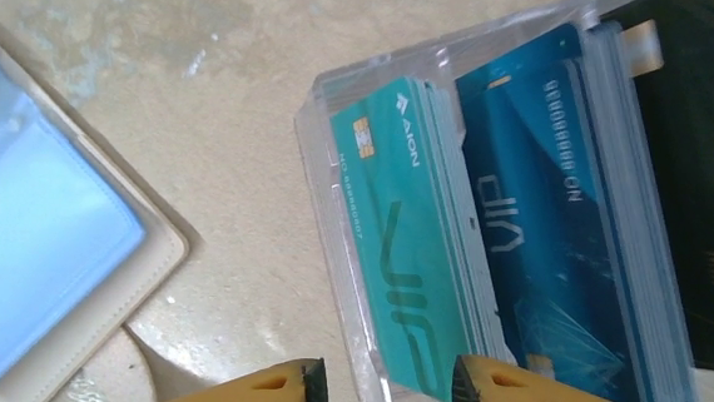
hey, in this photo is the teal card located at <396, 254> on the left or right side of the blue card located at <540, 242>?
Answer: left
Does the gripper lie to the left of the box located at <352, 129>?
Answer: no
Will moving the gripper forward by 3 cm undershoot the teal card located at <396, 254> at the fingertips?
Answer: yes
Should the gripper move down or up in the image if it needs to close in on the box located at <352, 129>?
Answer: up
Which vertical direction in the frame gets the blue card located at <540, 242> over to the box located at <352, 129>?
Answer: up
